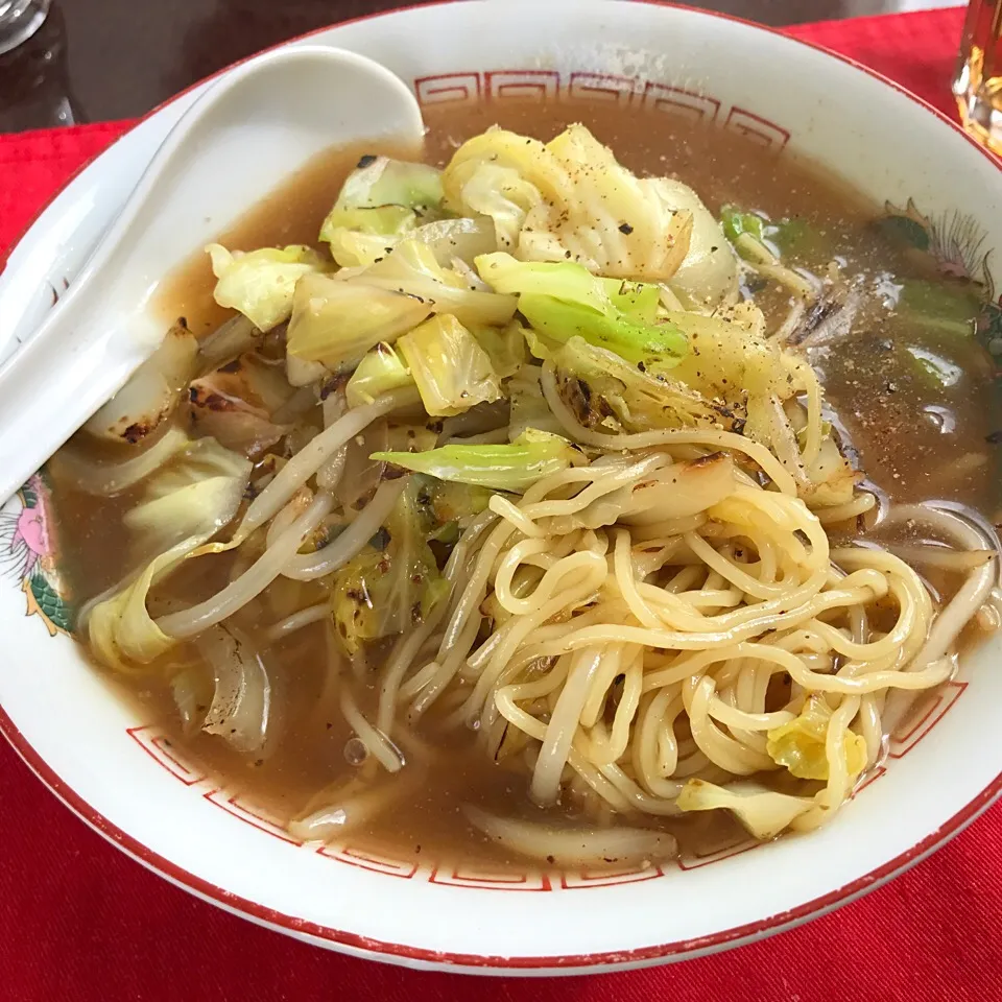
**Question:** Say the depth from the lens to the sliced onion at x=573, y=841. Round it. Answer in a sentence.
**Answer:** The distance between the lens and the sliced onion at x=573, y=841 is 25 cm.

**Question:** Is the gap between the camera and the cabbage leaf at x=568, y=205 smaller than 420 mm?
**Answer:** yes

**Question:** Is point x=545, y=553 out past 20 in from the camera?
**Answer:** no

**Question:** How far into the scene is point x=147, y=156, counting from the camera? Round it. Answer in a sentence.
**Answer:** Point x=147, y=156 has a depth from the camera of 31 cm.

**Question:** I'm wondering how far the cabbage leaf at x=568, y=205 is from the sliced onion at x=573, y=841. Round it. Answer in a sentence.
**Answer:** Going straight from the sliced onion at x=573, y=841 to the cabbage leaf at x=568, y=205 covers 13 cm.

